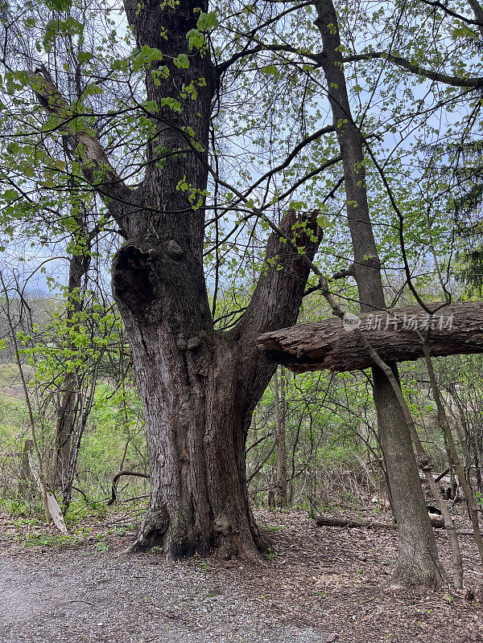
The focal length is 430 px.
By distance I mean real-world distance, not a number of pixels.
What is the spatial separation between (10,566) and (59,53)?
455cm

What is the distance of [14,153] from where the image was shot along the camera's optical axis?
121 inches

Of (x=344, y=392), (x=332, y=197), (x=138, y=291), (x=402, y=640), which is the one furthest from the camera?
(x=344, y=392)

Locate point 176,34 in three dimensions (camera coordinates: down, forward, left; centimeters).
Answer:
(-322, 485, 73)

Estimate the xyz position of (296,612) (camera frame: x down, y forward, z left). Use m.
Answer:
(1.99, 2.96, -0.38)

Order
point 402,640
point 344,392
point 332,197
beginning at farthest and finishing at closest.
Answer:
point 344,392 > point 332,197 > point 402,640

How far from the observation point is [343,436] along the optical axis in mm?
7973

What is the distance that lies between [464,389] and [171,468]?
4837 millimetres

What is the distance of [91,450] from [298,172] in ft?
30.9

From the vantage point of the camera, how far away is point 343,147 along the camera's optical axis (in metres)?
4.50

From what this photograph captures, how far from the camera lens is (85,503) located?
5.94m

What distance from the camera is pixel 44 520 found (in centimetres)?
541

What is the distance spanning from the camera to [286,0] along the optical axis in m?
4.76

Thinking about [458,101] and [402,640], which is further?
[458,101]

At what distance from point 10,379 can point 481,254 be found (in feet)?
24.0

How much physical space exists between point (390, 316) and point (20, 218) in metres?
2.96

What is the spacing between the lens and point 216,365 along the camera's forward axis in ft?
13.3

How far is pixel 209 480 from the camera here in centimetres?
384

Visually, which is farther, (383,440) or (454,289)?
(454,289)

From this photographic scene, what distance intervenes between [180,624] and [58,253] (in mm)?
4454

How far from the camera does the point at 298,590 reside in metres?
3.32

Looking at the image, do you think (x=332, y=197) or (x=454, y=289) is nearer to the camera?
(x=332, y=197)

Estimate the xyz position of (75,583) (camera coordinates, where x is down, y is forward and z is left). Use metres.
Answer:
(2.01, 3.31, 1.27)
